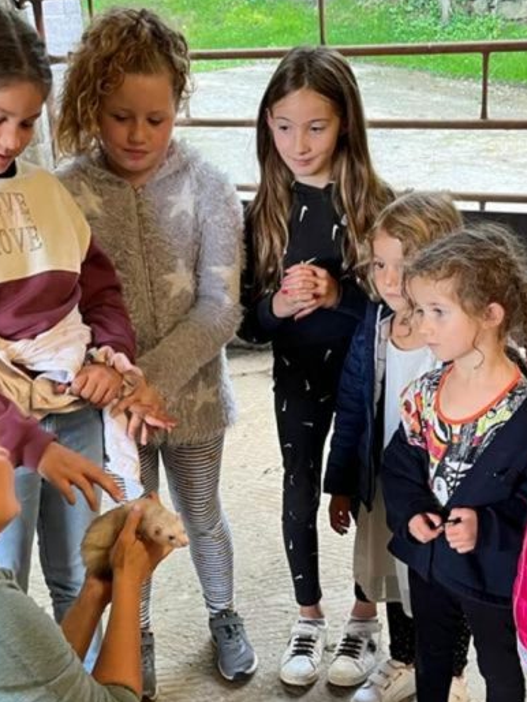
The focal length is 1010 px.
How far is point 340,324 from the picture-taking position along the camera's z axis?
1982mm

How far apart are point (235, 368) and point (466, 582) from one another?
2848mm

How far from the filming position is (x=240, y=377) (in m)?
4.24

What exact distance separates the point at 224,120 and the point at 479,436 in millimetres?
3118

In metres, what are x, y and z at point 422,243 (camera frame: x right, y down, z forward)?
(0.26, -0.18, 1.72)

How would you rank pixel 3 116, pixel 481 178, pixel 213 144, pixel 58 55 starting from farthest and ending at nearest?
pixel 213 144, pixel 481 178, pixel 58 55, pixel 3 116

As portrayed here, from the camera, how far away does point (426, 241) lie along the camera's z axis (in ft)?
5.64

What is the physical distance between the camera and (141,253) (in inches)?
76.5

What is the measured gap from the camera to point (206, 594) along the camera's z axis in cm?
225

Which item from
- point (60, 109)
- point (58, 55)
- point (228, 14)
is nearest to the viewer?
point (60, 109)

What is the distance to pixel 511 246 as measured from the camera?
1.60 meters

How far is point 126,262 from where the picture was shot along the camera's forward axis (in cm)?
193

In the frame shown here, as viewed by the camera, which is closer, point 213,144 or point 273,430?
point 273,430

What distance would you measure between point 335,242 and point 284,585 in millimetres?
1032

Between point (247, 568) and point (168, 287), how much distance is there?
1023 millimetres

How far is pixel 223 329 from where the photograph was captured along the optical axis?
1959mm

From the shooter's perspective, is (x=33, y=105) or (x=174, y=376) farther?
(x=174, y=376)

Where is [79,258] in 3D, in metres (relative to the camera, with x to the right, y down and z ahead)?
(-0.31, -0.15, 1.72)

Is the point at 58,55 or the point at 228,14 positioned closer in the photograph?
the point at 58,55

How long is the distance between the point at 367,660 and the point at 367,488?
501 mm

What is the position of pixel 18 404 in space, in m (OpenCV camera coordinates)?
(-0.40, 0.09, 1.65)

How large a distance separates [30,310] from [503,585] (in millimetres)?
870

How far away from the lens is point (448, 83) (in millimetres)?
12412
